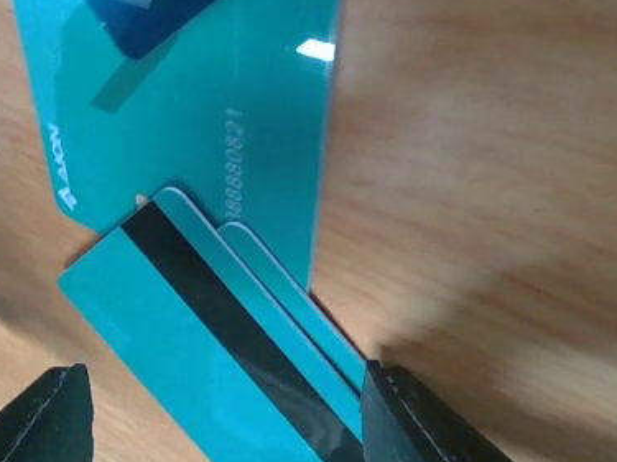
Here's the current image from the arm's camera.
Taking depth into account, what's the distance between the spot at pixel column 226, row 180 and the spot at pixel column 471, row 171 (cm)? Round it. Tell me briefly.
Around 3 centimeters, point to point.
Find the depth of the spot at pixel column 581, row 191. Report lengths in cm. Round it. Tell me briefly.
Maybe 7 centimeters.
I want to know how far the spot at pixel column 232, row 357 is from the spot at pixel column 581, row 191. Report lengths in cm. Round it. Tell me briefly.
Estimated: 7 centimeters.
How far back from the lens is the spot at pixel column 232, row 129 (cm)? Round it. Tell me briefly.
Roughly 8 centimeters from the viewpoint.
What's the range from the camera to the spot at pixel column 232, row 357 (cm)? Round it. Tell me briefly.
I'd estimate 12 centimeters.
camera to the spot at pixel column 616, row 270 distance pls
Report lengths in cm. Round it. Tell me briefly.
That's 7 centimeters.
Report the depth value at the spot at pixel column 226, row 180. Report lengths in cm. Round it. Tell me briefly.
Maybe 9 centimeters.
